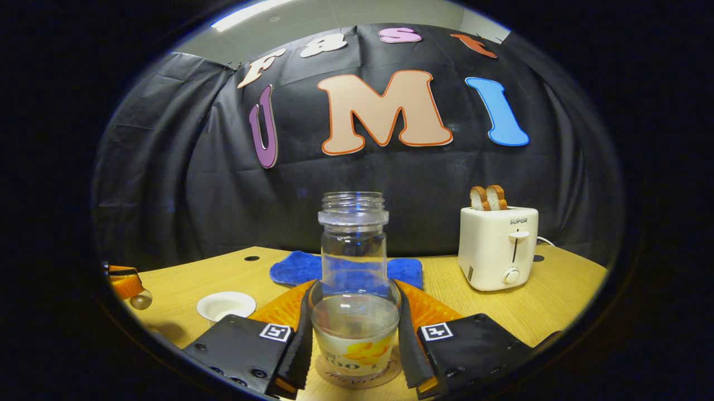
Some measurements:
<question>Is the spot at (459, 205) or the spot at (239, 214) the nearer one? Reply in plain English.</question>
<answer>Comparing the spot at (459, 205) and the spot at (239, 214), the smaller distance from the camera belongs to the spot at (459, 205).</answer>
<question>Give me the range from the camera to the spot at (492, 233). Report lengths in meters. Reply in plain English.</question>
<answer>The camera sees the spot at (492, 233) at a depth of 0.206 m.</answer>
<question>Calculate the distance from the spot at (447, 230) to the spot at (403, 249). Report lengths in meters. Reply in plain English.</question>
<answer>The estimated distance from the spot at (403, 249) to the spot at (447, 230) is 0.148 m.</answer>
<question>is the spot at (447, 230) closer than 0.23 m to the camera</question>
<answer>no</answer>
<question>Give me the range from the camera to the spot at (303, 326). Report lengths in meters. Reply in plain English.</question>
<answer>From the look of it, the spot at (303, 326) is 0.070 m from the camera.</answer>
